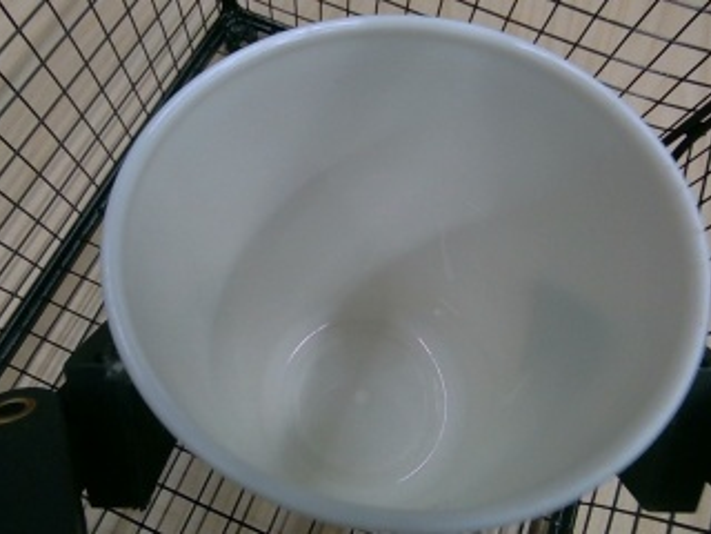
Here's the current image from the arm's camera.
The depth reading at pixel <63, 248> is 18.2 centimeters.
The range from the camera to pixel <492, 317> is 10.0 centimeters.
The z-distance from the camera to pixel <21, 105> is 20.5 centimeters.
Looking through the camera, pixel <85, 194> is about 19.4 centimeters away.
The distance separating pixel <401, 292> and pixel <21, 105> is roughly 19.9 centimeters.
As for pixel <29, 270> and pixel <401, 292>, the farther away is pixel <29, 270>.
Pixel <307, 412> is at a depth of 12.0 centimeters.
